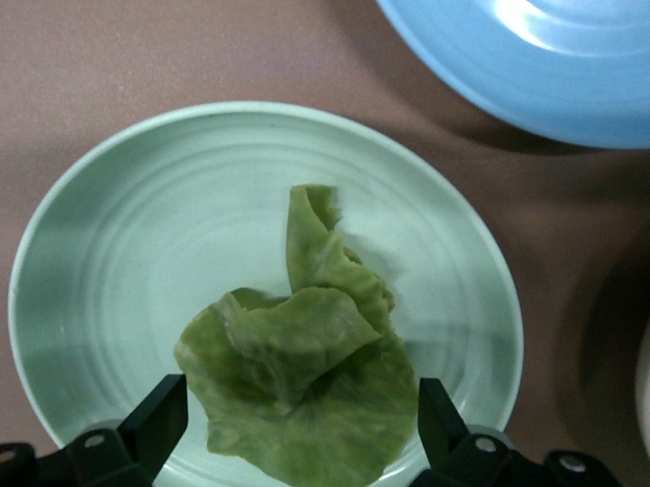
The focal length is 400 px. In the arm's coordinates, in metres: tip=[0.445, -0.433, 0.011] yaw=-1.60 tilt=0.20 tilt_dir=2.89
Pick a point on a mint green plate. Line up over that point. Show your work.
Mint green plate: pixel (166, 220)
Where the gripper would land: (303, 396)
Offset right in the image ≈ -0.053 m
Offset up in the image ≈ 0.072 m
Image right, in the arm's axes = (cos(yaw), sin(yaw)) = (cos(-1.60), sin(-1.60)) = (-0.029, -1.000)
Image up, in the arm's axes = (-sin(yaw), cos(yaw)) = (1.000, -0.029)
Move = offset right × image right + offset up × image up = -0.053 × (-0.029, -1.000) + 0.072 × (1.000, -0.029) = (0.074, 0.051) m
New position = tip + move = (0.445, -0.433) + (0.074, 0.051) = (0.519, -0.382) m
Distance to move = √(0.074² + 0.051²) = 0.090 m
Lined up before the move (within 0.02 m)? 0.090 ≥ 0.02, so no
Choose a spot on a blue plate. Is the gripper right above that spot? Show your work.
Blue plate: pixel (559, 68)
Where the gripper would land: (303, 396)
Offset right in the image ≈ 0.088 m
Offset up in the image ≈ 0.125 m
Image right, in the arm's axes = (cos(yaw), sin(yaw)) = (cos(-1.60), sin(-1.60)) = (-0.029, -1.000)
Image up, in the arm's axes = (-sin(yaw), cos(yaw)) = (1.000, -0.029)
Move = offset right × image right + offset up × image up = 0.088 × (-0.029, -1.000) + 0.125 × (1.000, -0.029) = (0.122, -0.092) m
New position = tip + move = (0.445, -0.433) + (0.122, -0.092) = (0.567, -0.525) m
Distance to move = √(0.122² + (-0.092)²) = 0.153 m
Lined up (within 0.02 m)? 0.153 ≥ 0.02, so no
